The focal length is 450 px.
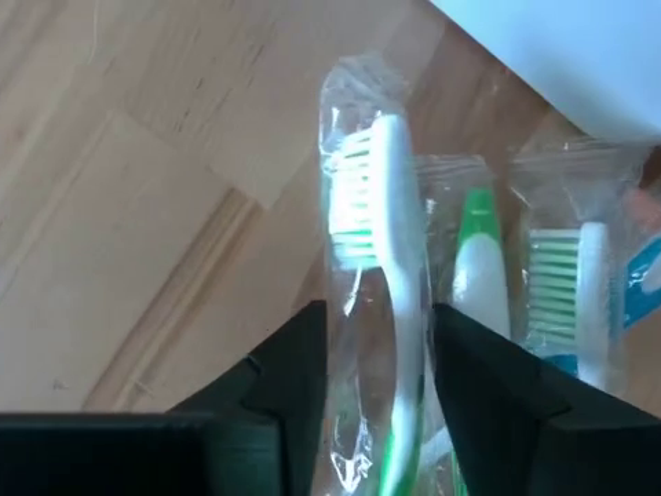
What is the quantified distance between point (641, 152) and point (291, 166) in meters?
0.086

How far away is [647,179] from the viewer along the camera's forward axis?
4.31 inches

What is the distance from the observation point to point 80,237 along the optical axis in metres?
0.104

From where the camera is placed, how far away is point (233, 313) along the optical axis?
0.360 feet

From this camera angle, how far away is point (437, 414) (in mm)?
102

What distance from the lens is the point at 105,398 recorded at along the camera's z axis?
109mm

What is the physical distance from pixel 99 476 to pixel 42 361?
0.087 m

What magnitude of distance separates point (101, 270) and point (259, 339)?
0.041m

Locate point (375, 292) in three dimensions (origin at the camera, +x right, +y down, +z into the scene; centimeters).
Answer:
(1.1, 1.1, 10.5)

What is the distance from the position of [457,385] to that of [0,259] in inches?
4.12

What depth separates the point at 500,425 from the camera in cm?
6.8

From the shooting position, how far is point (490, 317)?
0.316 ft

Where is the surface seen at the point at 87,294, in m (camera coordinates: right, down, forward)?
(-0.057, 0.011, 0.106)

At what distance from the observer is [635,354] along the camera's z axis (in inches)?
4.82

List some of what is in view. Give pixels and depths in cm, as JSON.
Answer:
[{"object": "green-and-white brush", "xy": [379, 236], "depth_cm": 9.1}]
